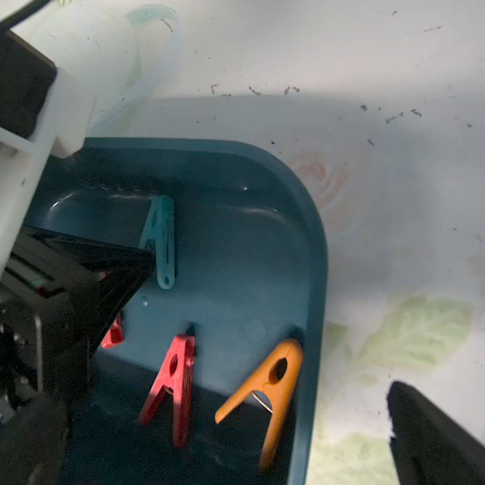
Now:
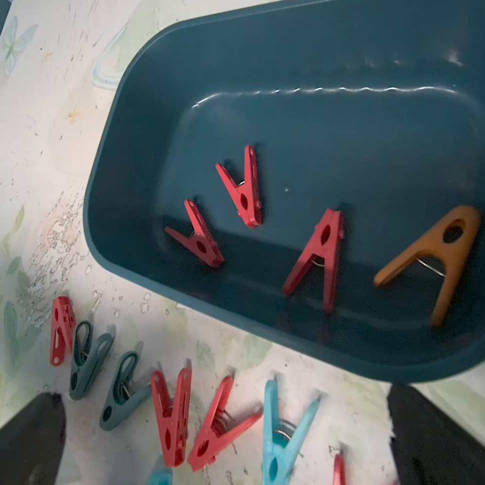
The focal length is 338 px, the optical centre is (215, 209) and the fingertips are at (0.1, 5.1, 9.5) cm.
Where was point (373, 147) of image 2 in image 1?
[217, 266]
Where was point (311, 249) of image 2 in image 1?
[161, 380]
